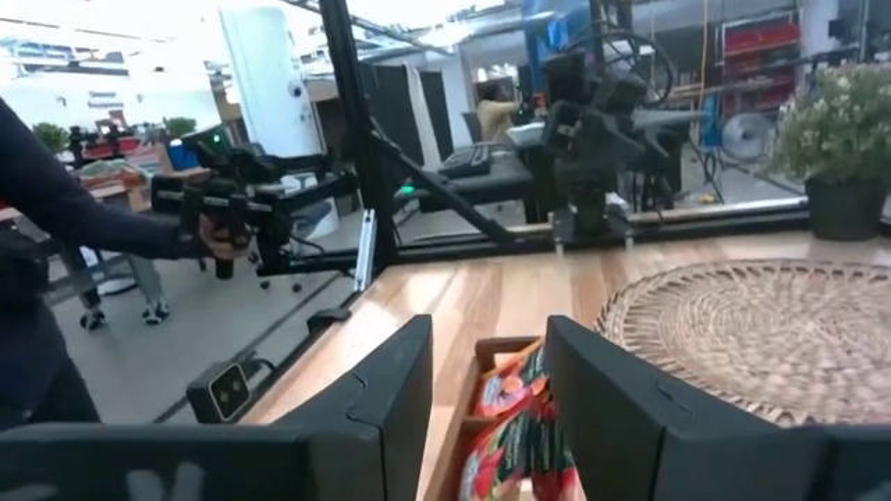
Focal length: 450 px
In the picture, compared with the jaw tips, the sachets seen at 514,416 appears lower.
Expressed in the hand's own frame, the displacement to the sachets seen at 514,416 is 0.031 meters right, 0.135 meters down and 0.128 meters forward.
